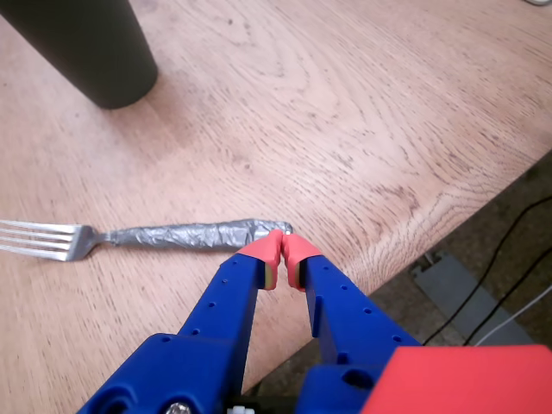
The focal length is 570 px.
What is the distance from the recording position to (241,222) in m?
0.277

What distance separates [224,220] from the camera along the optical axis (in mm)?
291

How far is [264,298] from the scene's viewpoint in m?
0.260

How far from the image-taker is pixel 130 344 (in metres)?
0.253

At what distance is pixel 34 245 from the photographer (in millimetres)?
297

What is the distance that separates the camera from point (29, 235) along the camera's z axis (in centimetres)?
30.1
